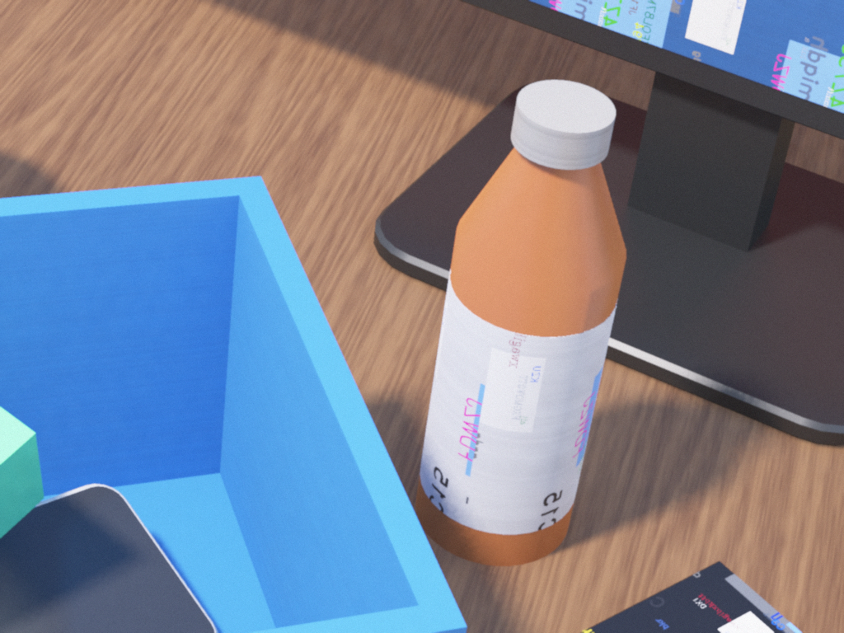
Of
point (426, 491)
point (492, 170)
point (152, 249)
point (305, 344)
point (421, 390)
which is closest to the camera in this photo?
point (305, 344)

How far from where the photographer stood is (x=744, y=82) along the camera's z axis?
30.82 inches

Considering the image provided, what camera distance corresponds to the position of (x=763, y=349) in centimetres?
78.1

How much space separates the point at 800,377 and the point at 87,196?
296 millimetres

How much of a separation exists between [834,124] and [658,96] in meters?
0.078

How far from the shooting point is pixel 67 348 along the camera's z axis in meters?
0.645

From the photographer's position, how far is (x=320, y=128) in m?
0.891

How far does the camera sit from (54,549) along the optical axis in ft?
2.037

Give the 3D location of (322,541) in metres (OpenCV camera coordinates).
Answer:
(-0.029, 0.065, 0.578)

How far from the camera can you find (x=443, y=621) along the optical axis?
1.618ft

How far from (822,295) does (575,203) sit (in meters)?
0.239

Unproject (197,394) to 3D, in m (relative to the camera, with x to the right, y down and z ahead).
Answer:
(-0.075, 0.026, 0.675)

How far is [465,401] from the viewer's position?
64.8cm

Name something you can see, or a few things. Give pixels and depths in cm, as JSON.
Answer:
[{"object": "bottle", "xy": [524, 335], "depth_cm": 62.3}]

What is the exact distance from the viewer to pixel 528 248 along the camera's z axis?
0.611 m

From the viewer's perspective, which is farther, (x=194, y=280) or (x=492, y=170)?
(x=492, y=170)

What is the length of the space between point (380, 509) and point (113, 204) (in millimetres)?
153

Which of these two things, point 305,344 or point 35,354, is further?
point 35,354
